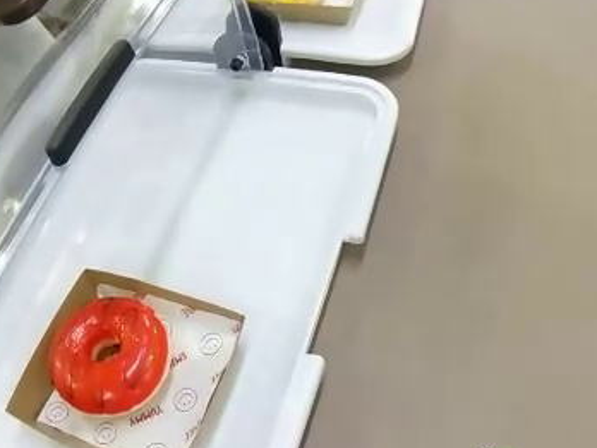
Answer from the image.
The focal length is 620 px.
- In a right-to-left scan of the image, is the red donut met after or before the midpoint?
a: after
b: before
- a
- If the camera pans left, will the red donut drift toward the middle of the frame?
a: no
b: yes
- b
